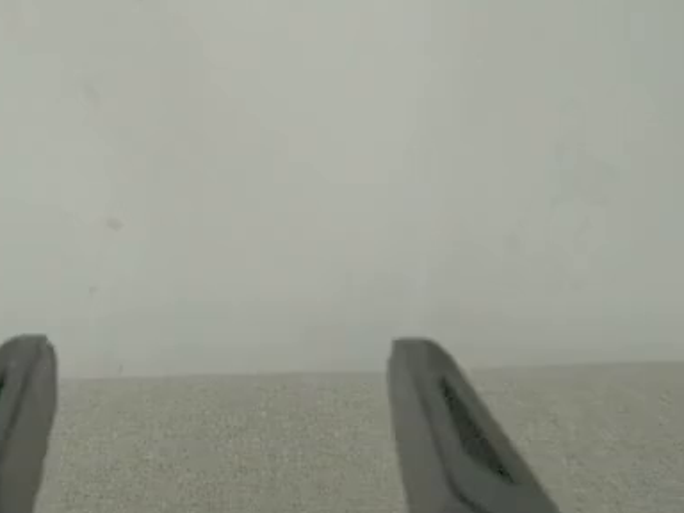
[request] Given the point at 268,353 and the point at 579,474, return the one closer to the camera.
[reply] the point at 579,474
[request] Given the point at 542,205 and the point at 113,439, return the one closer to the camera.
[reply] the point at 113,439
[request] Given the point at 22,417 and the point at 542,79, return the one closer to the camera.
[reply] the point at 22,417
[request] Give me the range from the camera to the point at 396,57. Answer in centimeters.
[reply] 55.1 centimeters
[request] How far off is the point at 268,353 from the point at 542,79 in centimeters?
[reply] 25.8 centimeters
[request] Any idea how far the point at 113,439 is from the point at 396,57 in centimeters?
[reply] 29.1 centimeters
